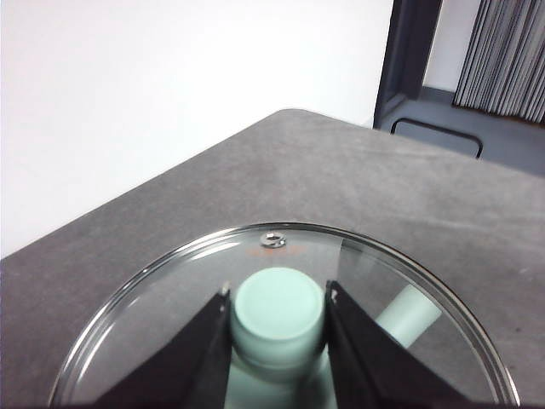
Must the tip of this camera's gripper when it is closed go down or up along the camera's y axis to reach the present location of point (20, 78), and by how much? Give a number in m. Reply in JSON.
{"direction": "up", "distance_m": 0.163}

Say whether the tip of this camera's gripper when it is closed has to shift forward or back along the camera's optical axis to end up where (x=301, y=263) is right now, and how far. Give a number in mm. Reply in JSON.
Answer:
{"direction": "forward", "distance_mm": 55}

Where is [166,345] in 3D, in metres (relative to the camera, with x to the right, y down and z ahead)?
(-0.025, 0.031, 0.086)

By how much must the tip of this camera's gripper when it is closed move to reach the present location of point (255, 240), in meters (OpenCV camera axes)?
(-0.013, -0.012, 0.064)

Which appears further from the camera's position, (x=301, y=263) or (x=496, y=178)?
(x=496, y=178)

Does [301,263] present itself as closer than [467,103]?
Yes

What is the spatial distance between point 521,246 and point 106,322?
54.4 centimetres

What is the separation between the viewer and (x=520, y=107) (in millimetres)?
2874

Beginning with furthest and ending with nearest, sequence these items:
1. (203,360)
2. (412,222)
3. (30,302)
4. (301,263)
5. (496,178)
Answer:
1. (496,178)
2. (412,222)
3. (30,302)
4. (301,263)
5. (203,360)

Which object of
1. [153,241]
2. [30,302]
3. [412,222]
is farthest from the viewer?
[412,222]

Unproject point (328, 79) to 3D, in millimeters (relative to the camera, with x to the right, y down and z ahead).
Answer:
(128, -326, 1009)

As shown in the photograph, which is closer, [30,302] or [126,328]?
[126,328]

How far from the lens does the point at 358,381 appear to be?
0.084 meters

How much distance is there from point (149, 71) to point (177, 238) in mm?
237

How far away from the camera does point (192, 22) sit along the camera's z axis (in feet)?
1.885

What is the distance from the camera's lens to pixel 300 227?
19.1 cm

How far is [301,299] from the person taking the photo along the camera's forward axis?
0.107 m

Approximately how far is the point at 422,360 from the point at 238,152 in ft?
1.529

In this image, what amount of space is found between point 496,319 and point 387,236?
15.9 centimetres

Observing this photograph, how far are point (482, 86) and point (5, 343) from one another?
3330mm

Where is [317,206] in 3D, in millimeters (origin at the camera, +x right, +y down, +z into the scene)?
(57, 3, 576)

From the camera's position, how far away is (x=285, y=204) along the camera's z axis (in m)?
0.576

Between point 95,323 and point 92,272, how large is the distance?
33.0cm

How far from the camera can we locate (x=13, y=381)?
1.115 feet

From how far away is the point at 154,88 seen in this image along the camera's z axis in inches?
22.02

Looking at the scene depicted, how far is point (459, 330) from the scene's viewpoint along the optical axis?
15.1 cm

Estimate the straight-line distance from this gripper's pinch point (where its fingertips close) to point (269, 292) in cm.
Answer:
1.6
